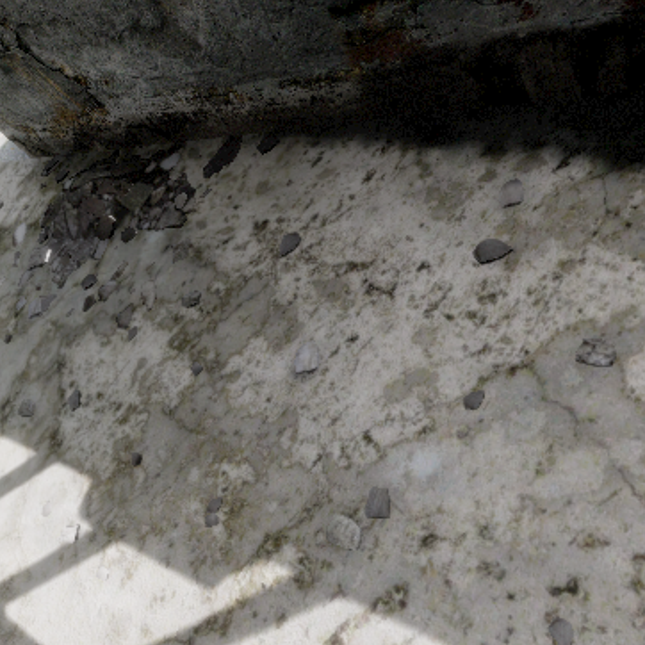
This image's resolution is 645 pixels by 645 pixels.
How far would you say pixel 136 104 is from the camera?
5.17m

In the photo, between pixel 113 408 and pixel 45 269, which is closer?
pixel 113 408

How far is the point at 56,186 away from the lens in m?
6.28

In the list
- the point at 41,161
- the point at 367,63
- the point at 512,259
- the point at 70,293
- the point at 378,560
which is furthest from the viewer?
the point at 41,161

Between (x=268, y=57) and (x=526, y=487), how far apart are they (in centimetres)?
322

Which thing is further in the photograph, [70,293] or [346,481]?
[70,293]

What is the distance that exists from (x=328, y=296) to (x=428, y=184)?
0.91m

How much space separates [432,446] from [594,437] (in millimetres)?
723

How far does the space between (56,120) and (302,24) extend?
10.8 feet

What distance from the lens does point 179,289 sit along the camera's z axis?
4.40 meters

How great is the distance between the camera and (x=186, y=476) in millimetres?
3449

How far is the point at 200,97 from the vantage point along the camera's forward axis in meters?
4.76

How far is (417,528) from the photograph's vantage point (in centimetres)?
262

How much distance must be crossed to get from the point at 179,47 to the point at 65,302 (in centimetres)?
229

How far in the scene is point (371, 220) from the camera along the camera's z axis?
3794mm

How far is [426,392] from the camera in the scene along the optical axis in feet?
9.77

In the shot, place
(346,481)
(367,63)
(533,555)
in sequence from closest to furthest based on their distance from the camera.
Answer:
(533,555)
(346,481)
(367,63)

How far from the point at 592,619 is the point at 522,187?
2246 millimetres

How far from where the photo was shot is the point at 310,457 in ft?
10.2

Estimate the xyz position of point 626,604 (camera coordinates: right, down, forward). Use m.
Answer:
(1.17, 1.10, 2.10)

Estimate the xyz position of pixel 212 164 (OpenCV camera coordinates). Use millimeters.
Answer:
(-925, -1255, 4982)

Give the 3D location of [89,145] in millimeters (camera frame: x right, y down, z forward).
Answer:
(-2397, -1748, 6117)
